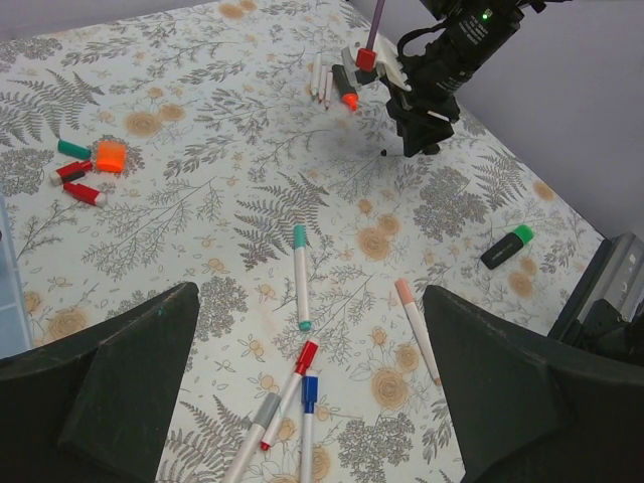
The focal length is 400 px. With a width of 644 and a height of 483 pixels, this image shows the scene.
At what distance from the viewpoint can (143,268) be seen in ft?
1.267

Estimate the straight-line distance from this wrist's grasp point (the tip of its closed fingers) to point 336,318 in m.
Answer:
0.283

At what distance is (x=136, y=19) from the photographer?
55.5cm

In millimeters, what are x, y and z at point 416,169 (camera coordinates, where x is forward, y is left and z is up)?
(583, -151, 112)

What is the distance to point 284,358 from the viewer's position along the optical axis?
38.6 centimetres

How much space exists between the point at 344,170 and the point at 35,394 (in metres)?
0.497

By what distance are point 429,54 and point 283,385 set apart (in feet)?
1.256

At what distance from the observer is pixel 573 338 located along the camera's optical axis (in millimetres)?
513

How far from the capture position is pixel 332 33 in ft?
2.265

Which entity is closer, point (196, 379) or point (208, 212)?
point (196, 379)

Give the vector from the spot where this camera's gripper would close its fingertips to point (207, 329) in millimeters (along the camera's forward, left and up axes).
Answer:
(228, 100, -63)

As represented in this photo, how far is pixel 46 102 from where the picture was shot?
0.444 m

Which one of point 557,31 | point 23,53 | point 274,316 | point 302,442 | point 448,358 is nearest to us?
point 448,358

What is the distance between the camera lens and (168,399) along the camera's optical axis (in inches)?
4.70

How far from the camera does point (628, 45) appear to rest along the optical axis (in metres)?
0.554

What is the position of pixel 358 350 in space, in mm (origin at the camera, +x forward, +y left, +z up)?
(415, -47, -111)

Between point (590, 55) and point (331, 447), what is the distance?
2.158 feet

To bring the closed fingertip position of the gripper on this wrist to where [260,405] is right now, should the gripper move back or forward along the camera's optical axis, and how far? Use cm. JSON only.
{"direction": "forward", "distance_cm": 20.9}

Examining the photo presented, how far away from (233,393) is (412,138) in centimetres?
37.4

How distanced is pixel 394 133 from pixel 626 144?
364 mm

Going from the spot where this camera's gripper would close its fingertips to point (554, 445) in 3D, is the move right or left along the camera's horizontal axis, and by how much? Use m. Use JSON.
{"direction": "right", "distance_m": 0.044}

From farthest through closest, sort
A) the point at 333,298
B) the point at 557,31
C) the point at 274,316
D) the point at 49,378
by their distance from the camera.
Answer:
1. the point at 557,31
2. the point at 333,298
3. the point at 274,316
4. the point at 49,378

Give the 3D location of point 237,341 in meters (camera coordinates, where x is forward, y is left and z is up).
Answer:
(0.381, 0.073, -0.093)

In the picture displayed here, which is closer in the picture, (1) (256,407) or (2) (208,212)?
(1) (256,407)

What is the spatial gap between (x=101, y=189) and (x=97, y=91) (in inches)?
5.78

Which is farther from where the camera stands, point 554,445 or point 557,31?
point 557,31

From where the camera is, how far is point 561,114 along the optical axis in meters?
0.647
